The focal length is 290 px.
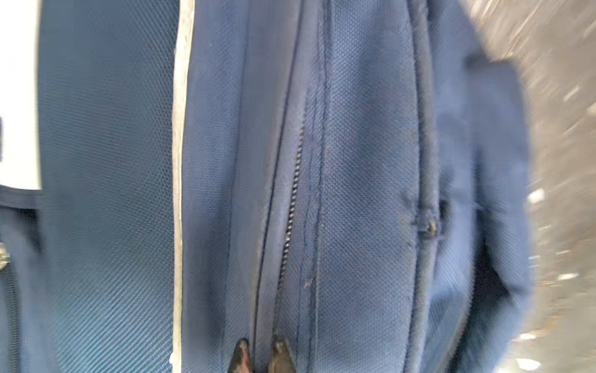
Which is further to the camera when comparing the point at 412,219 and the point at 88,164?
the point at 88,164

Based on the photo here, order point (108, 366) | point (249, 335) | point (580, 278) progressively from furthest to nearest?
point (580, 278) → point (108, 366) → point (249, 335)

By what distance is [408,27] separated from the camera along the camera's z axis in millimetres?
100

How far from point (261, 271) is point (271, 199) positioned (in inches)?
0.84

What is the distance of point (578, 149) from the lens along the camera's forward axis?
175 mm

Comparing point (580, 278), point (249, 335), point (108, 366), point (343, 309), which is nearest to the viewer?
point (249, 335)

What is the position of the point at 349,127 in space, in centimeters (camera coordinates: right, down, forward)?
(1.7, -1.9, 10.4)

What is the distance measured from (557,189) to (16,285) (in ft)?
1.098

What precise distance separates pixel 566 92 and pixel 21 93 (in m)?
0.309

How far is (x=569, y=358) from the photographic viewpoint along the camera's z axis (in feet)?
0.620

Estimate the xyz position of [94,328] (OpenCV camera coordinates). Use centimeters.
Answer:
(-10.4, 6.8, 13.1)

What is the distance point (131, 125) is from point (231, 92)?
0.200 feet

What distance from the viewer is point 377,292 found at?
105 mm

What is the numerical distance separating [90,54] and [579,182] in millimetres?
270

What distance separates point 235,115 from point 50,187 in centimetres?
12.2

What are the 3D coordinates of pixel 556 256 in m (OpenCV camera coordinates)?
(0.146, 0.038, 0.183)

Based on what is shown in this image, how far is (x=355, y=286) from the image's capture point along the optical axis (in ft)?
0.349

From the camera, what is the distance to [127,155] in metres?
0.132

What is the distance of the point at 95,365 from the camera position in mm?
131

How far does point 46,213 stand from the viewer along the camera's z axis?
0.472 ft

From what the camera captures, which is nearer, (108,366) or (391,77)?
(391,77)

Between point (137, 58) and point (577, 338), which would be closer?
point (137, 58)

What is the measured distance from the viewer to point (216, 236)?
0.112 m
